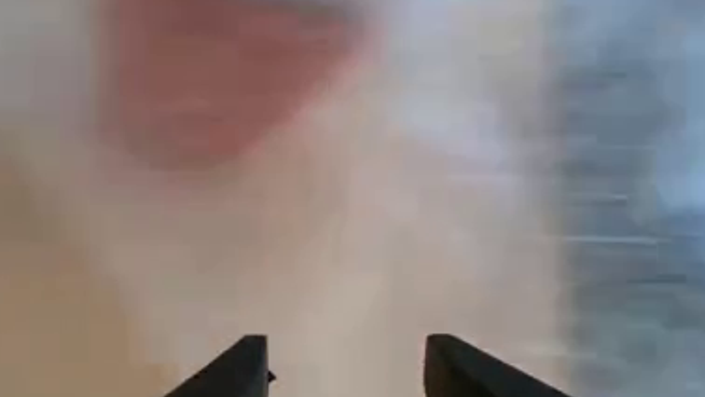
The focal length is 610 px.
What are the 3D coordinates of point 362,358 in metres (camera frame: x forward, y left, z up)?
(0.241, -0.004, -0.065)

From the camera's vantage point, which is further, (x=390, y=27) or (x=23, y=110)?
(x=390, y=27)

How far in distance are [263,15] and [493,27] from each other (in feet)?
0.49

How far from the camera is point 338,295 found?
248mm

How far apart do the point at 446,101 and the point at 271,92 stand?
0.330 feet

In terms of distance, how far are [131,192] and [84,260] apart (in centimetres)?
3.2

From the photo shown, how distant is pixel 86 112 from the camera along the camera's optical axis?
22.6 centimetres

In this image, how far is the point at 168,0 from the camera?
26.8cm

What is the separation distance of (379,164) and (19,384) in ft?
0.59

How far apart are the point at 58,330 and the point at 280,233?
3.72 inches

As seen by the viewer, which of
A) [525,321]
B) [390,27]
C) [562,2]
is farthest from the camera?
[562,2]

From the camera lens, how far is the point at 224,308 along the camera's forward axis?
0.22 meters

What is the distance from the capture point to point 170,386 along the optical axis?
0.652 feet

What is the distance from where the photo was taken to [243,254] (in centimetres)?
23.4

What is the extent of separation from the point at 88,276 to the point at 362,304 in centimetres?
11.0

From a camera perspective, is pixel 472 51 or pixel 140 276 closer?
pixel 140 276

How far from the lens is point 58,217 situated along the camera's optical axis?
204 mm

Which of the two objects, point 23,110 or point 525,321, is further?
point 525,321

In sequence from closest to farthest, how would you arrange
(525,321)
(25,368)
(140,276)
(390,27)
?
(25,368) → (140,276) → (525,321) → (390,27)

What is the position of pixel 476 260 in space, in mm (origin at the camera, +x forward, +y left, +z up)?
(294, -57, -30)

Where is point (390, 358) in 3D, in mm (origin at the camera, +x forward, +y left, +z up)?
(248, -15, -66)

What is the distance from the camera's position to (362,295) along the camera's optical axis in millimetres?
254

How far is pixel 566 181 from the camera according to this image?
35.2 centimetres
